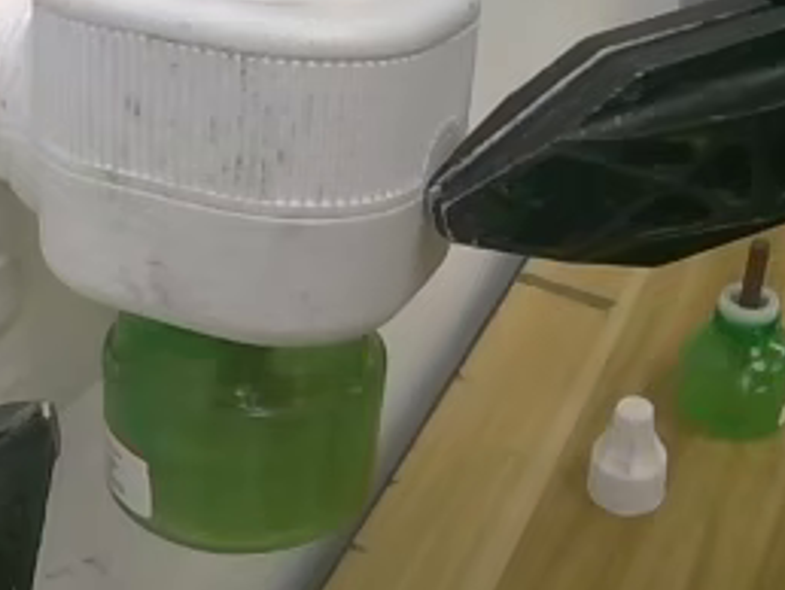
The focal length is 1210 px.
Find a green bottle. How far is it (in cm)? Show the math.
Position in the image: (235, 442)
Edges: (107, 429), (374, 450)
Span in pixels = sqrt((374 - 107)^2 + (450 - 429)^2) = 268 px
Actual span: about 4.1 cm
Distance from the camera = focal length * actual span / span in pixels = 1210 * 4.1 / 268 = 18.5 cm
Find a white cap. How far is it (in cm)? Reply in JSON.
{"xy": [628, 457], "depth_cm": 42.0}
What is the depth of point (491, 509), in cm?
43.8
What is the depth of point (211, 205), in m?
0.149
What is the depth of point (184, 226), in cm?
15.2
